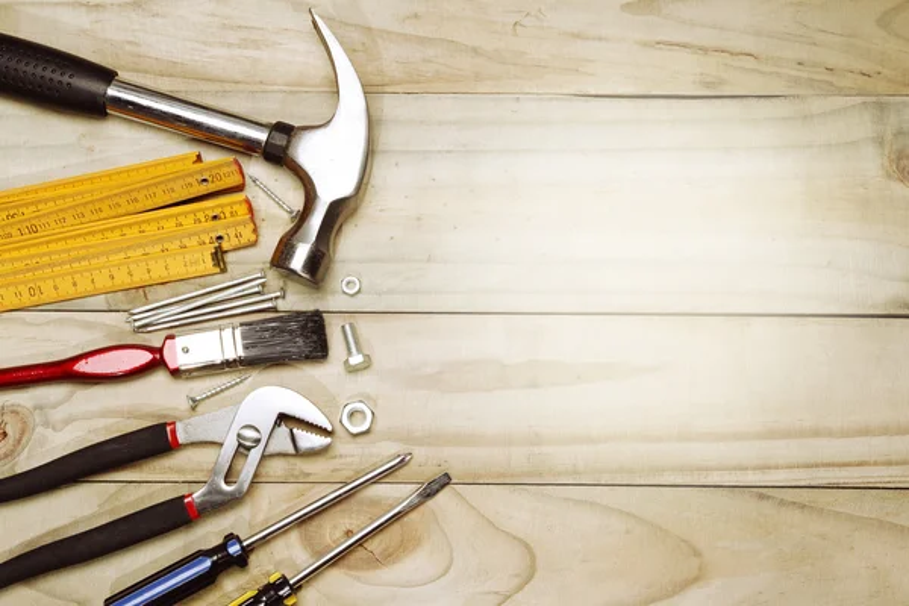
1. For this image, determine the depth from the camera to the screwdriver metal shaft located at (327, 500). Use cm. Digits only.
69.2
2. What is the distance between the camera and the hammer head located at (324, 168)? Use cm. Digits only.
71.1
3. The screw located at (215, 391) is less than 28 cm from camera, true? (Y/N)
N
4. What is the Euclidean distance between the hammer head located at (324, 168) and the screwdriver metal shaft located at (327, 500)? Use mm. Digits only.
168
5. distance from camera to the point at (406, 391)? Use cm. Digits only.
71.5
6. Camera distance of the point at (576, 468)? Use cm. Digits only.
71.1
